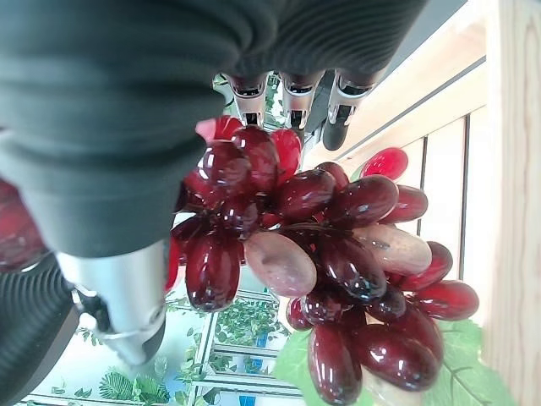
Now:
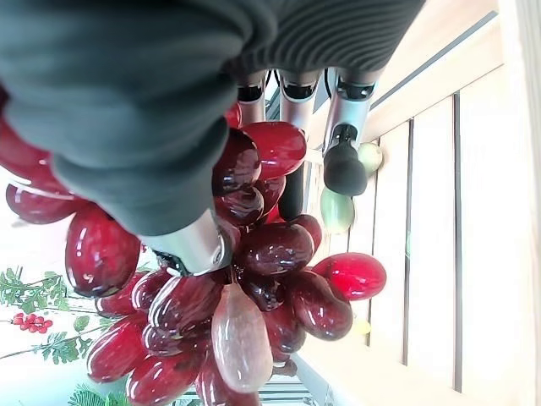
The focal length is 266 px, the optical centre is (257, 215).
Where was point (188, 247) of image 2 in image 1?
moved
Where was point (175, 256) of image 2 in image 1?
on the gripper
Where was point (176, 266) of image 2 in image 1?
on the gripper
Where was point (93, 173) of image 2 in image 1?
on the gripper
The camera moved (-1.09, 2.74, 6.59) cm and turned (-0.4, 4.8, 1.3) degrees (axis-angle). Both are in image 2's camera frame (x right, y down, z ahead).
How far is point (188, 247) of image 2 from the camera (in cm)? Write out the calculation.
In image 1: it moved, so can't triangulate
Depth by eye: about 8.0 cm
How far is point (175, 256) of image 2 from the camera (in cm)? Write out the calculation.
In image 1: it moves with the camera, so can't triangulate
Depth by eye: about 8.2 cm
